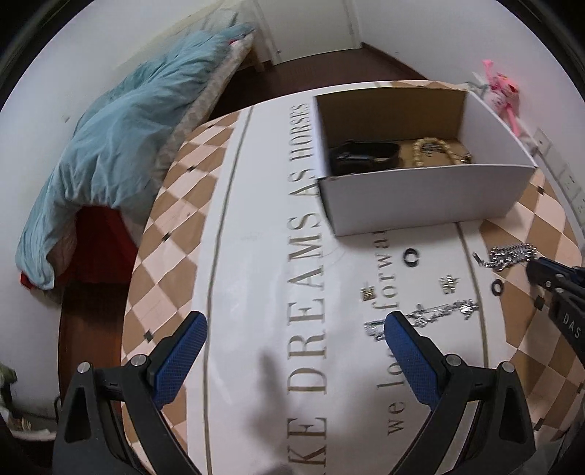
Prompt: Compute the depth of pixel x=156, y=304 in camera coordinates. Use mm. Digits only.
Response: 204

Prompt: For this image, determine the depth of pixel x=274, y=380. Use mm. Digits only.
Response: 144

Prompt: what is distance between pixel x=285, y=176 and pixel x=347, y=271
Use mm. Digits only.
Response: 125

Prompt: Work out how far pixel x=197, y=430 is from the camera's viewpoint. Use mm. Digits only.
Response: 134

